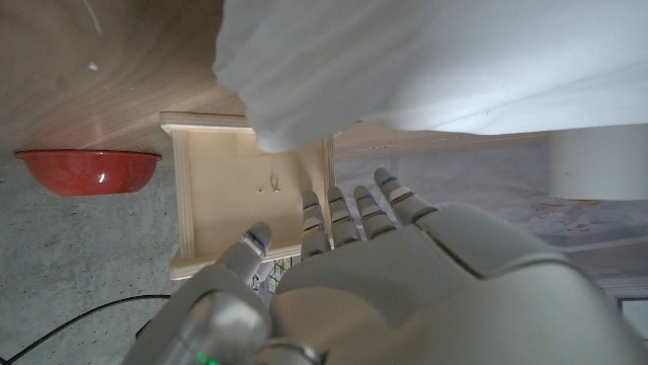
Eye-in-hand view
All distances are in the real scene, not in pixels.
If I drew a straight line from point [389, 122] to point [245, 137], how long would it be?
Roughly 9.4 cm.
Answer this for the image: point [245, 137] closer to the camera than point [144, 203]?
Yes.
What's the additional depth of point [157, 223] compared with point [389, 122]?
Roughly 74.3 cm.
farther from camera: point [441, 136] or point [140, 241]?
Point [140, 241].
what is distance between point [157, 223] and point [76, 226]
Roughly 21.7 cm.
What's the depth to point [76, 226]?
Roughly 70.3 cm.
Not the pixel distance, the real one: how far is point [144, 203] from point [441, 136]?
Roughly 99.5 cm.
